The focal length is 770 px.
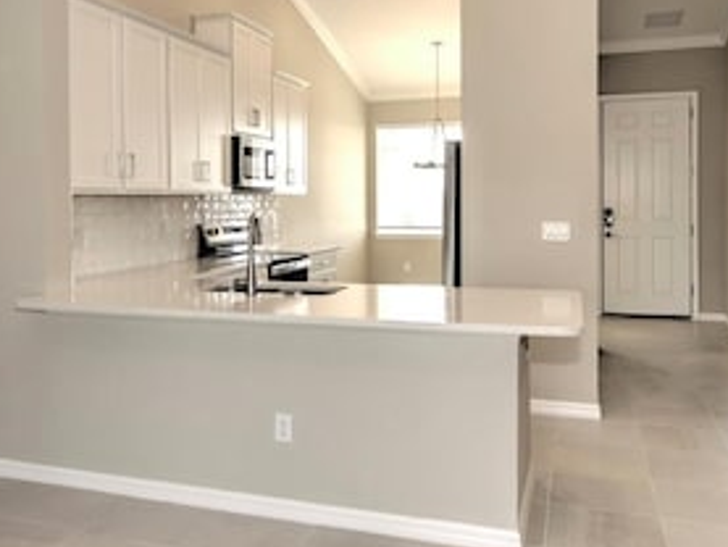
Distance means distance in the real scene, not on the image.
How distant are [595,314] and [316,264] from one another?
9.57 feet

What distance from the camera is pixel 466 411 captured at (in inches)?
115

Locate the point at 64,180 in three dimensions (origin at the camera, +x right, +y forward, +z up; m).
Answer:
(-1.36, 3.42, 0.43)

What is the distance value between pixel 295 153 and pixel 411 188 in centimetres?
299

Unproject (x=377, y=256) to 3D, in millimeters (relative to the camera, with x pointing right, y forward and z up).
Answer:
(146, 9555, 248)

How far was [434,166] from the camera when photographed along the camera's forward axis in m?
9.03

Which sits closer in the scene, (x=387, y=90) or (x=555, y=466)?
(x=555, y=466)

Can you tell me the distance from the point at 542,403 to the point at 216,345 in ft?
6.96

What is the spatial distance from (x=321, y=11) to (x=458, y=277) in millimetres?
3607

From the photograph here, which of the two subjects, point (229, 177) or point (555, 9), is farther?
point (229, 177)

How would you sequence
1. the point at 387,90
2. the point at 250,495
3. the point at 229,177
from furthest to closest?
the point at 387,90 → the point at 229,177 → the point at 250,495

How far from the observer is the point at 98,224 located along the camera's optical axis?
14.1 ft

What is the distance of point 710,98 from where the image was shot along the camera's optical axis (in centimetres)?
754

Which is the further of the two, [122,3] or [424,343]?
[122,3]

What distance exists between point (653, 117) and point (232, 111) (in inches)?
181

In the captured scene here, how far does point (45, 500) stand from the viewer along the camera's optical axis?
3344mm

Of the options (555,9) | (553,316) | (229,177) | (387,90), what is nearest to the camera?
(553,316)

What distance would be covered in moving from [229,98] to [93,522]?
3.00 meters

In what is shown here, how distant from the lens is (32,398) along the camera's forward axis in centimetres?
350

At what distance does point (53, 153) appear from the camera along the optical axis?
3342 millimetres

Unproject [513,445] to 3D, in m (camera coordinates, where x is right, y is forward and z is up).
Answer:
(0.53, 2.87, -0.59)

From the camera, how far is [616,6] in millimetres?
7061

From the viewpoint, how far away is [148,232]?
4.77m
